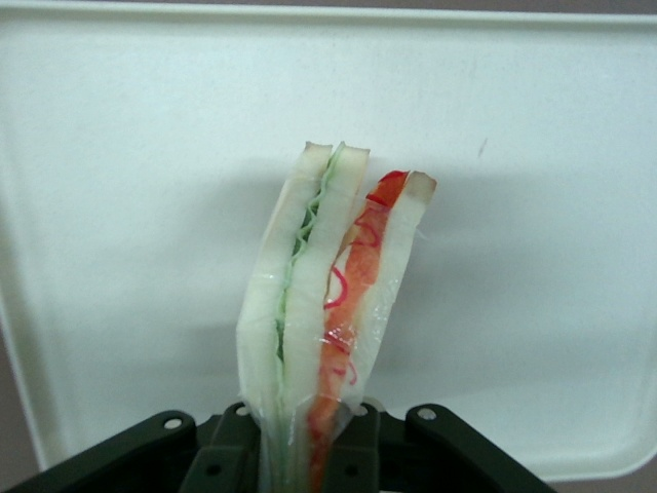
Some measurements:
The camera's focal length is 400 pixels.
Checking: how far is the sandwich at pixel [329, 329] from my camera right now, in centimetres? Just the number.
12.8
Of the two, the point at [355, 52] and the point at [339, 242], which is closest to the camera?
point at [339, 242]
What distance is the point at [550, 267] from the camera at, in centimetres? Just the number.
22.3
